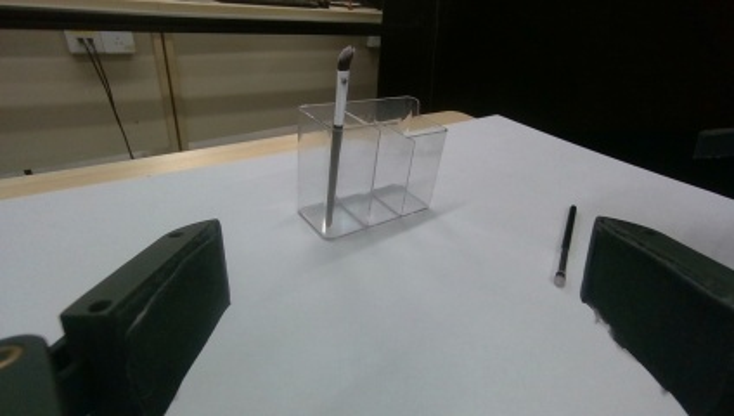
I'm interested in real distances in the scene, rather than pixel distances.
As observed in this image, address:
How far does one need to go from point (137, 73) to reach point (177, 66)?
0.131 metres

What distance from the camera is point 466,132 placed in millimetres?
611

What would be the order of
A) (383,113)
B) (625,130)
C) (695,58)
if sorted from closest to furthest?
(383,113) → (695,58) → (625,130)

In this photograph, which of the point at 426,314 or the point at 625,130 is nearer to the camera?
the point at 426,314

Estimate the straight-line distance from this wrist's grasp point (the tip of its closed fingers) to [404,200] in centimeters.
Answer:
24.5

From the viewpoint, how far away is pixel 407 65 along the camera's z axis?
1.463 meters

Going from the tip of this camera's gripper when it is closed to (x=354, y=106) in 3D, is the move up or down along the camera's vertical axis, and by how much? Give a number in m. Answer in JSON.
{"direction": "up", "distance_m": 0.100}

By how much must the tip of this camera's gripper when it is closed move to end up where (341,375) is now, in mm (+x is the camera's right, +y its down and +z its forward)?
(-24, 89, 103)

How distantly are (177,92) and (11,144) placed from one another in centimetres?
49.8

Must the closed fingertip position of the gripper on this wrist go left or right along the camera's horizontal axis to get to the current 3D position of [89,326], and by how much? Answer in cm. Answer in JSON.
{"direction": "left", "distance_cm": 5.0}

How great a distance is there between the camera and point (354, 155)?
292 millimetres

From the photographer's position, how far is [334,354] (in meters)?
0.228

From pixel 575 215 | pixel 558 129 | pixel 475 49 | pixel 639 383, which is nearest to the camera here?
pixel 639 383

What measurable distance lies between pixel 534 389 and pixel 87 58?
1427 mm

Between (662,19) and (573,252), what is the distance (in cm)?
86.6

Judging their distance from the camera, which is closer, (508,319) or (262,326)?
(262,326)

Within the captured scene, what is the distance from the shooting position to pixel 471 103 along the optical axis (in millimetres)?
1415

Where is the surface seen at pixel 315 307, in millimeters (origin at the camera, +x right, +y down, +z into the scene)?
(-36, 68, 259)

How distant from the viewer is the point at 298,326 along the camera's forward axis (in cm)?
24.3

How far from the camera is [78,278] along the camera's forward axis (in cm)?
25.8

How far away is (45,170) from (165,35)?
58.0 centimetres

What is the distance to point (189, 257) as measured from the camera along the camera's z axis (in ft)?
0.241

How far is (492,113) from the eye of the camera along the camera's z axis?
1.338 m

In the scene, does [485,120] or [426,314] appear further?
[485,120]

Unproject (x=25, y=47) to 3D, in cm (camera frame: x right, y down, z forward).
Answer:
(-94.9, -44.4, 103.5)

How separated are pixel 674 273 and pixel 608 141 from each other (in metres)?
1.159

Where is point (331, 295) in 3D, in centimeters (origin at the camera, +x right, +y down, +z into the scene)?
(-2.6, 6.3, 27.0)
